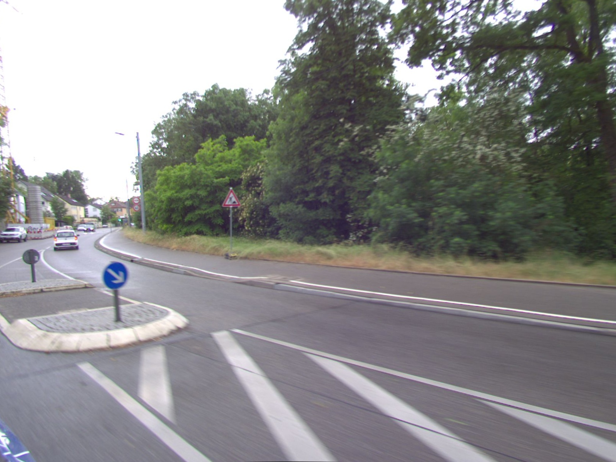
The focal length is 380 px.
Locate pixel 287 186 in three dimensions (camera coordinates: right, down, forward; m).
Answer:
(-1.11, -2.27, 20.37)

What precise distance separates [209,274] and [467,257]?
845cm

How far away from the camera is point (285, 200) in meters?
20.3

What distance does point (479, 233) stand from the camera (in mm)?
12460

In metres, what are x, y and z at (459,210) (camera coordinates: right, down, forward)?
(4.87, -0.65, 12.60)

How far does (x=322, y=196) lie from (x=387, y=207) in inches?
187

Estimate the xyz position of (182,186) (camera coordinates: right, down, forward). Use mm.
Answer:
(-8506, -2902, 25619)

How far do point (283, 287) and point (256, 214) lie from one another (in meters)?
13.8

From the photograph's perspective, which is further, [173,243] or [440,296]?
[173,243]

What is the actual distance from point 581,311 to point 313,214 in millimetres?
13538

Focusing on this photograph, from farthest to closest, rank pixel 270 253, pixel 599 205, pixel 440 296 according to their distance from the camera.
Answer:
pixel 599 205 > pixel 270 253 > pixel 440 296

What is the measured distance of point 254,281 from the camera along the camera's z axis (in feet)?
36.6

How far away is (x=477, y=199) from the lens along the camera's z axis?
12.7m

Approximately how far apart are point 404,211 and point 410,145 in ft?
8.04

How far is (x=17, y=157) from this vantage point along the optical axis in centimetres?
4957

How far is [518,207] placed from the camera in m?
11.8

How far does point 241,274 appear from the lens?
42.4ft

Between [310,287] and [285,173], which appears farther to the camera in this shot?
[285,173]

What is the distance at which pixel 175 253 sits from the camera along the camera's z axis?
827 inches

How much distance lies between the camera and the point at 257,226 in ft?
78.5

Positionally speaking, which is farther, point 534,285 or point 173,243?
point 173,243

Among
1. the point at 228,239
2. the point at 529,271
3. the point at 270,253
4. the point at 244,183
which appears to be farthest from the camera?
the point at 244,183

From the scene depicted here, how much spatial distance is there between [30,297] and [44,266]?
10.5 m
